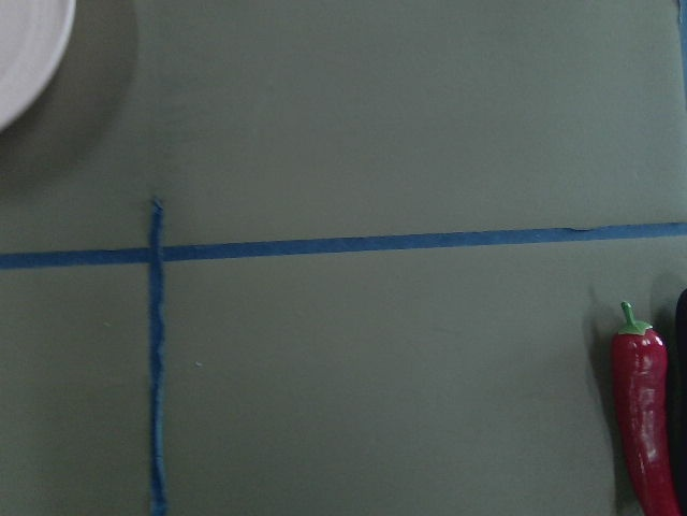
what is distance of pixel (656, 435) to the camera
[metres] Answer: Around 0.346 metres
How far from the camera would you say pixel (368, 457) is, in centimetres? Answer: Around 34.0 centimetres
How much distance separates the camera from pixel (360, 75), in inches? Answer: Around 13.6 inches
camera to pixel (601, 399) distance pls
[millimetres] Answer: Around 367 millimetres
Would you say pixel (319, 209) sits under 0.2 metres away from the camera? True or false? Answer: False
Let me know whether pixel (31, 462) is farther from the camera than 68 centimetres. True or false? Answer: False
